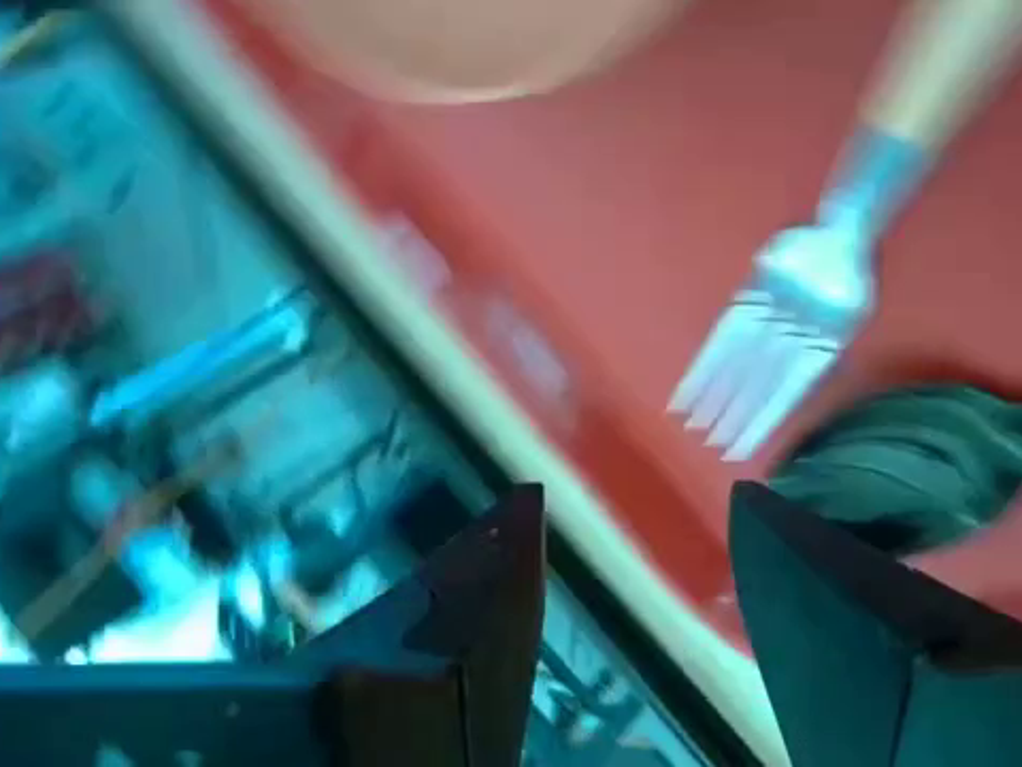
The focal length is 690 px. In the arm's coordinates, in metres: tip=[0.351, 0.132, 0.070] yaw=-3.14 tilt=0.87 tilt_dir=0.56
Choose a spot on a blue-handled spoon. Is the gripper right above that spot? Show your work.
Blue-handled spoon: pixel (918, 461)
Where the gripper would land: (884, 303)
Offset right in the image ≈ 0.021 m
Offset up in the image ≈ -0.030 m
Image right, in the arm's axes = (cos(yaw), sin(yaw)) = (cos(-3.14), sin(-3.14)) = (-1.000, -0.002)
Image up, in the arm's axes = (-sin(yaw), cos(yaw)) = (0.002, -1.000)
Move = offset right × image right + offset up × image up = 0.021 × (-1.000, -0.002) + (-0.030) × (0.002, -1.000) = (-0.021, 0.030) m
New position = tip + move = (0.351, 0.132) + (-0.021, 0.030) = (0.330, 0.162) m
Distance to move = √((-0.021)² + 0.030²) = 0.037 m
Lined up (within 0.02 m)? 0.037 ≥ 0.02, so no
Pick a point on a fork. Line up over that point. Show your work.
Fork: pixel (778, 350)
Where the gripper would land: (884, 303)
Offset right in the image ≈ -0.022 m
Offset up in the image ≈ -0.026 m
Image right, in the arm's axes = (cos(yaw), sin(yaw)) = (cos(-3.14), sin(-3.14)) = (-1.000, -0.002)
Image up, in the arm's axes = (-sin(yaw), cos(yaw)) = (0.002, -1.000)
Move = offset right × image right + offset up × image up = -0.022 × (-1.000, -0.002) + (-0.026) × (0.002, -1.000) = (0.022, 0.026) m
New position = tip + move = (0.351, 0.132) + (0.022, 0.026) = (0.373, 0.158) m
Distance to move = √(0.022² + 0.026²) = 0.034 m
Lined up before the move (within 0.02 m)? 0.034 ≥ 0.02, so no
